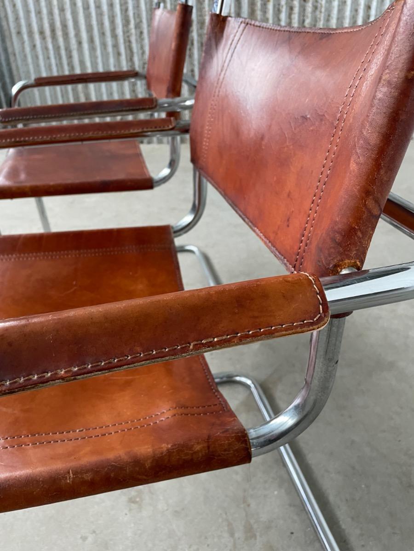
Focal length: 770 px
camera depth of the chrome armrest support seen at (33, 85) (m) ... 1.85
depth at the leather armrest seen at (85, 77) (m) ... 1.86
